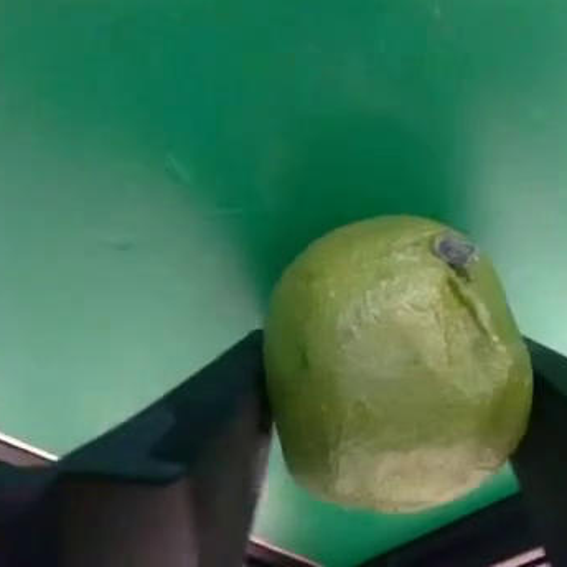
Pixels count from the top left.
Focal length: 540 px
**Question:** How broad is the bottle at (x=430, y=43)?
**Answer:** No bottle in view, so I can't say.

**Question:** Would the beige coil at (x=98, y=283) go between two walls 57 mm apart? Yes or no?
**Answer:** The camera can't see the beige coil from here.

**Question:** Find the yellow-green round fruit and give the pixel.
**Answer:** (x=396, y=361)

